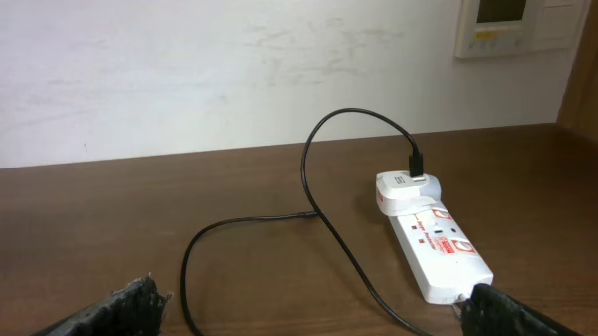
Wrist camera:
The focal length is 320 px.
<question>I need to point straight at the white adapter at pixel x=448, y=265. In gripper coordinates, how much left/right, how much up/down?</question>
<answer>Right by 12.2 centimeters, down by 12.7 centimeters.</answer>
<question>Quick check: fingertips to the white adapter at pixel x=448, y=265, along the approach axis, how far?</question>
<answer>16.8 centimeters.</answer>
